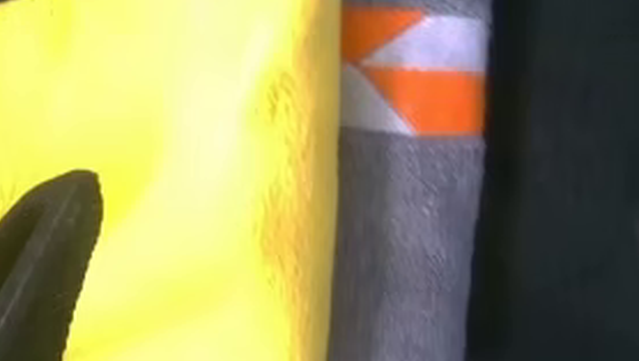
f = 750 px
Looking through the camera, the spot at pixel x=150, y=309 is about 19 cm away.
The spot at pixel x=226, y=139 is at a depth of 18 cm.
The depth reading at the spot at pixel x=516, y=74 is 23 cm.
